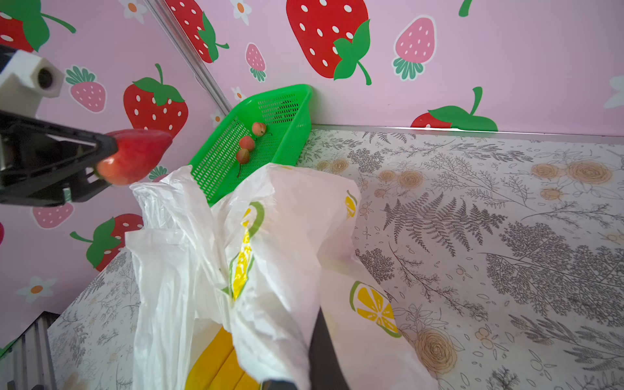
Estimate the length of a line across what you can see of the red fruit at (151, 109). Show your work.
Real size: about 16.2 cm
Edges: (131, 124), (177, 91)
Apparent size = sqrt((177 - 131)^2 + (124 - 91)^2) = 57 px
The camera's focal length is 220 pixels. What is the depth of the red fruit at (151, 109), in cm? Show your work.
Depth = focal length * real size / apparent size = 220 * 16.2 / 57 = 62.5 cm
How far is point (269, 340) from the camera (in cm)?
6.9
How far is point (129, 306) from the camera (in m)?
0.454
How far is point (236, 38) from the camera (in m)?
0.576
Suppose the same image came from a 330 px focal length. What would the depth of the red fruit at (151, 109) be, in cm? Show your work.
Depth = focal length * real size / apparent size = 330 * 16.2 / 57 = 93.8 cm
